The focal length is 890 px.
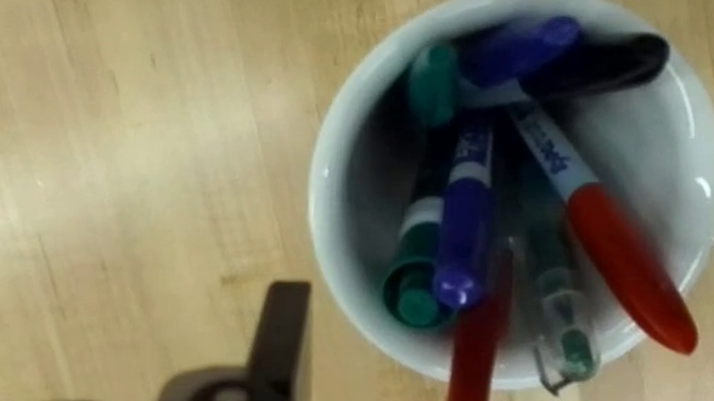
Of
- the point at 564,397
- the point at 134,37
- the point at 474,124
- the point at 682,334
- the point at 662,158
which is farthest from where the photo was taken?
the point at 564,397

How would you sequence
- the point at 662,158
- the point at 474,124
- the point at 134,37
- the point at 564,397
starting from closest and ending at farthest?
the point at 662,158
the point at 474,124
the point at 134,37
the point at 564,397

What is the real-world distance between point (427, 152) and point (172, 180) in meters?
0.14

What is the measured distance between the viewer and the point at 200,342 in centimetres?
35.5

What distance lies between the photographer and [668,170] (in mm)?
204

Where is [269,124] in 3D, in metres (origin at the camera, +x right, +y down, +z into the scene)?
(-0.032, -0.028, 0.328)

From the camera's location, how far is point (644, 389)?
14.12 inches

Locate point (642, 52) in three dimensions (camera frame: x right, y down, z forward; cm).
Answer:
(5.6, -2.9, 17.4)

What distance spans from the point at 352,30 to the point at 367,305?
0.13 metres

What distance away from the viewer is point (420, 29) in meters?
0.19

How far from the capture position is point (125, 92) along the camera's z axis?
0.33 m

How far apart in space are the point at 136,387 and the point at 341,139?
204mm

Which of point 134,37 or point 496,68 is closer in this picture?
point 496,68

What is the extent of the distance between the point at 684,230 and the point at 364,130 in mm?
77

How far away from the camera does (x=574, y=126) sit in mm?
240

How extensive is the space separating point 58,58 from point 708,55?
0.759 feet

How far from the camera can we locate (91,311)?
1.155 ft

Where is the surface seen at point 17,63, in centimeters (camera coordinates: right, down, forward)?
(-12.0, -4.8, 32.3)

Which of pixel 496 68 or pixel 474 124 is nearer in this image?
pixel 496 68

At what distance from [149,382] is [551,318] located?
0.684 ft

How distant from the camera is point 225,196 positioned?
33.7 cm

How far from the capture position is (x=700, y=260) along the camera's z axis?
199 mm

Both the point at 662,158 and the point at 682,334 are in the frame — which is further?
the point at 662,158
